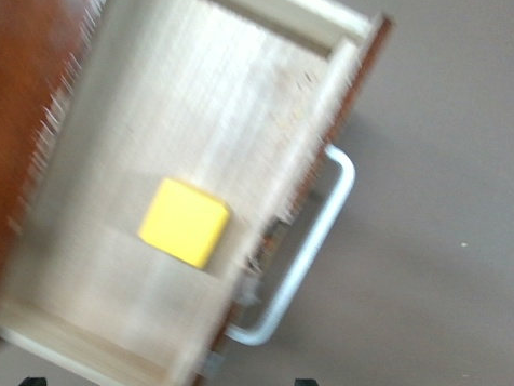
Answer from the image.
[request] Please report the distance between the lens and the block at 184,223. A rough figure will do. Write numbers in words.
[reply] Thirty centimetres.
[request] What's the actual width across the block at 184,223? A rough figure will do. Write numbers in words.
[reply] Six centimetres.
